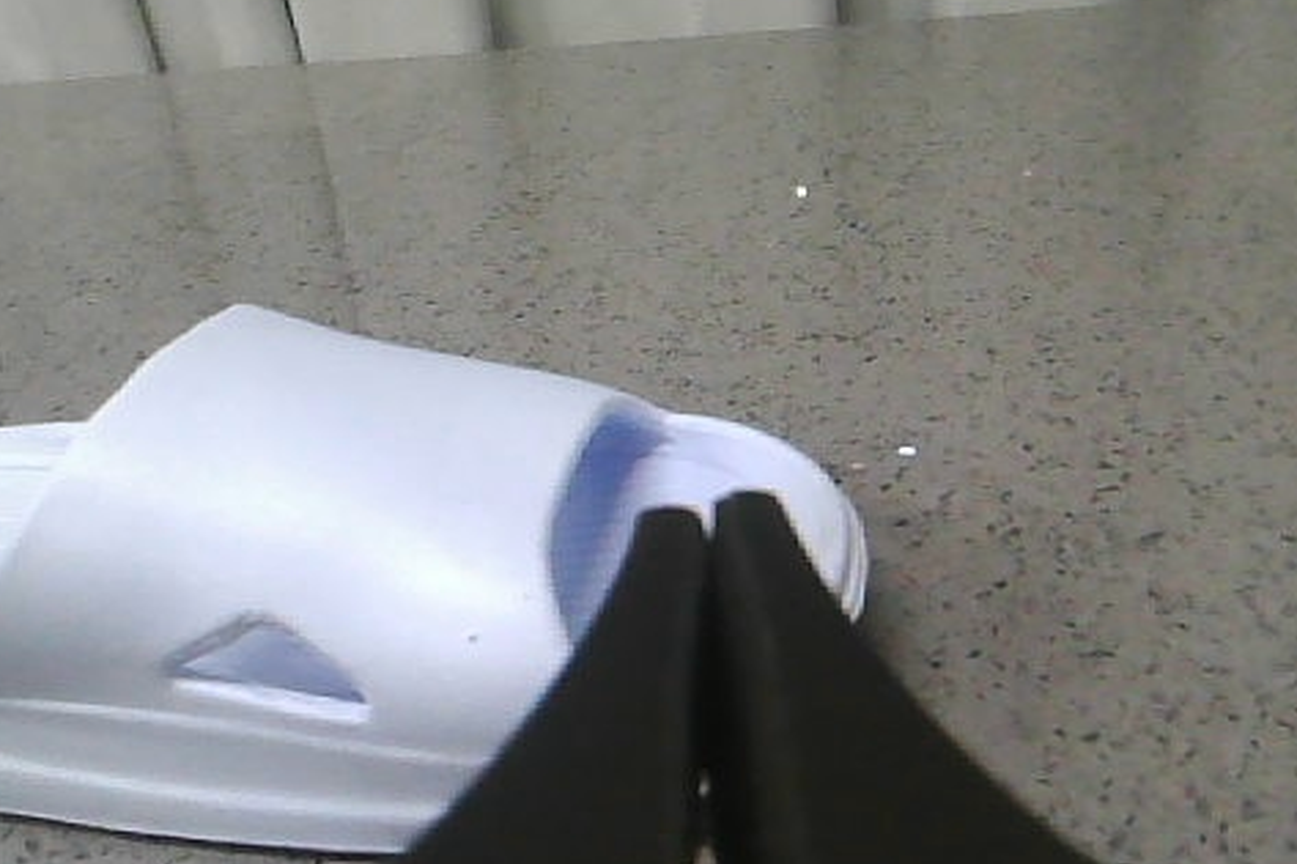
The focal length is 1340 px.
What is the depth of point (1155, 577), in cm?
25.0
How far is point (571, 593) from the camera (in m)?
0.21
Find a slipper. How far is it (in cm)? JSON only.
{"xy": [259, 604], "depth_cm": 20.4}
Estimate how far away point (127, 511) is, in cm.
20.7
